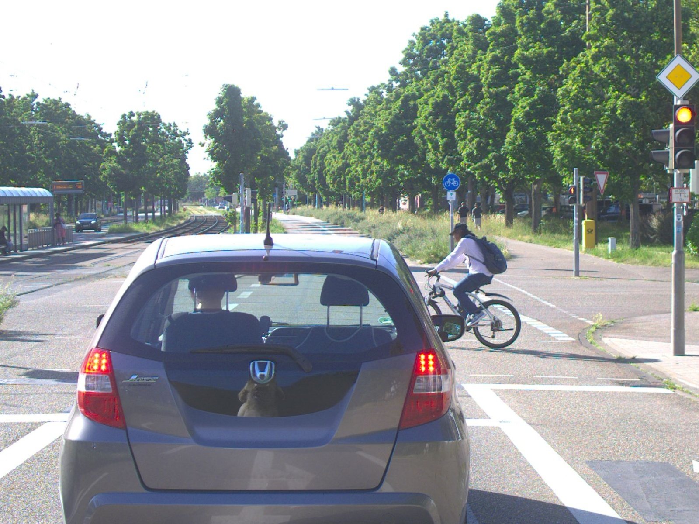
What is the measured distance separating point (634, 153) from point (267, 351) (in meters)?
47.7

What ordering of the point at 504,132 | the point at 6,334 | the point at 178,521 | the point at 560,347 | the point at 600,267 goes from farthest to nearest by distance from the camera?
1. the point at 504,132
2. the point at 600,267
3. the point at 6,334
4. the point at 560,347
5. the point at 178,521

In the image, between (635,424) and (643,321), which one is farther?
(643,321)

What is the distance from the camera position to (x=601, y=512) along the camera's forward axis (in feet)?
27.6

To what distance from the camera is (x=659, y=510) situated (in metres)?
8.62

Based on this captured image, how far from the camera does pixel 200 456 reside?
5.73m

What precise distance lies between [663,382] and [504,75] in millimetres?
61095

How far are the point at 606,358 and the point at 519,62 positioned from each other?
59170 mm

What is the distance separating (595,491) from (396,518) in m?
3.69

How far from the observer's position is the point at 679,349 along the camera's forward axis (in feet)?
65.8

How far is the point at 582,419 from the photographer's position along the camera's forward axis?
12582 millimetres

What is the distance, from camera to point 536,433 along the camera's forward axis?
1173 cm

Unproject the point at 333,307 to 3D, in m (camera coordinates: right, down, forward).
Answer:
(-0.08, 0.21, 6.93)

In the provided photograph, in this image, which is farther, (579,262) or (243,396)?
(579,262)

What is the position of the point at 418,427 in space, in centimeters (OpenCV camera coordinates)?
(27, 65, 589)

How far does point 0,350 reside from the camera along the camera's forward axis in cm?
1926

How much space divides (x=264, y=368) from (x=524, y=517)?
188 centimetres

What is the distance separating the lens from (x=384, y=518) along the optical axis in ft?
18.6

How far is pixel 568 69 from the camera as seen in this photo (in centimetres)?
6550

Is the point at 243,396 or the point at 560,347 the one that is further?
the point at 560,347

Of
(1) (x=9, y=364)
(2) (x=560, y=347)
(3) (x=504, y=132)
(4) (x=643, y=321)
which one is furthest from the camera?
(3) (x=504, y=132)

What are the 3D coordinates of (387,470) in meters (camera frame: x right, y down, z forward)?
(0.14, 0.79, 5.73)

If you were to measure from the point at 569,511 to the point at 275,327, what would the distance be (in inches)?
77.9
